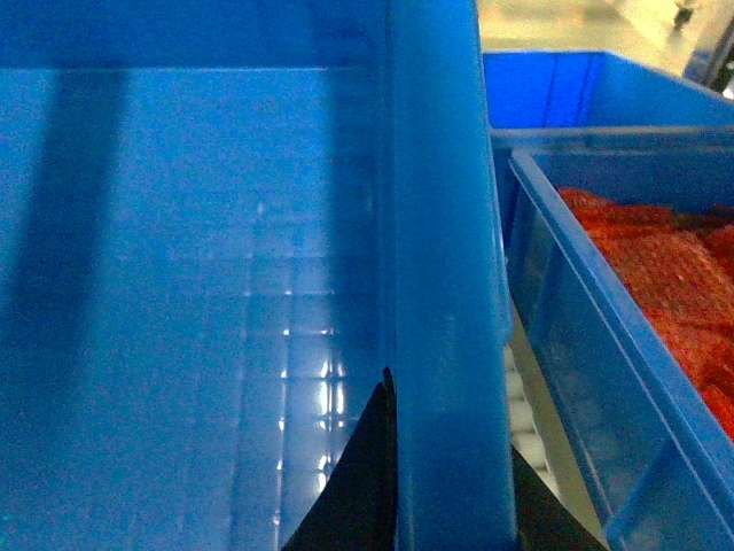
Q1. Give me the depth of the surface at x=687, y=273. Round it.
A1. 42 centimeters

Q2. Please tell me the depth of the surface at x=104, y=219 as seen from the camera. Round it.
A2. 25 centimeters

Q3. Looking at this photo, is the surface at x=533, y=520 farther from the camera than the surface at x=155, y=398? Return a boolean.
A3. false

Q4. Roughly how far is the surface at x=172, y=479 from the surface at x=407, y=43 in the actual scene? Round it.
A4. 20 centimeters

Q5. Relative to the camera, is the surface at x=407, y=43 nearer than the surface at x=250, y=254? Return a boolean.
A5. true

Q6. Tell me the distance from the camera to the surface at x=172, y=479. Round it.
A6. 21 centimeters

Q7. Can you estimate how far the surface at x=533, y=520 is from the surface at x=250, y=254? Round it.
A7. 21 centimeters

